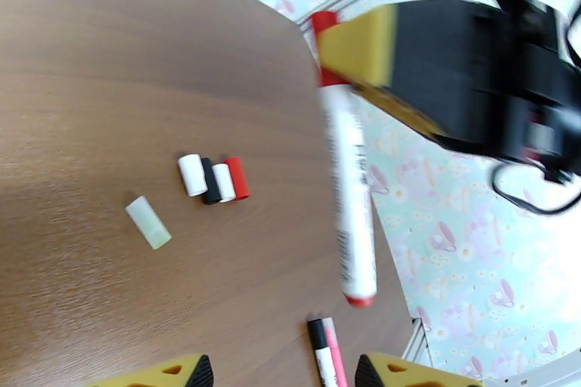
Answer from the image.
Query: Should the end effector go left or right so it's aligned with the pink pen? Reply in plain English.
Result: Confirmed: right.
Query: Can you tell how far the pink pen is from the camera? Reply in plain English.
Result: 32.2 cm, roughly.
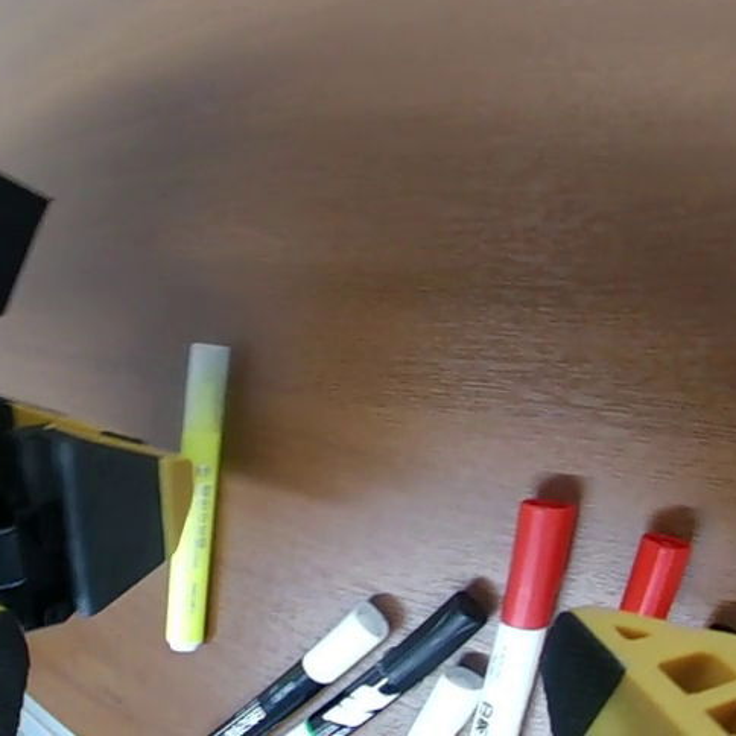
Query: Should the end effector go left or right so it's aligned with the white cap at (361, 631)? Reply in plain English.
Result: Confirmed: right.
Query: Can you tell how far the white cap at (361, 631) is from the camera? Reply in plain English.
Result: 20.2 cm, roughly.
